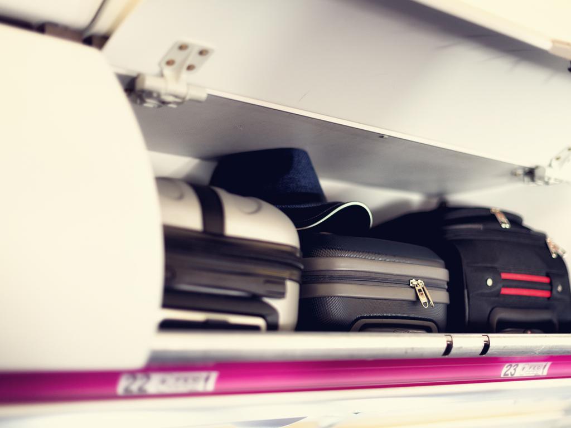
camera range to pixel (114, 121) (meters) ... 1.40
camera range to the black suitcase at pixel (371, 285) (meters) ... 1.87
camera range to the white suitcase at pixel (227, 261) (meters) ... 1.57
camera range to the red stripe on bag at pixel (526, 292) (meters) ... 2.17
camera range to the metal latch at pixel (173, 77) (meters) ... 1.67
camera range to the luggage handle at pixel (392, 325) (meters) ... 1.91
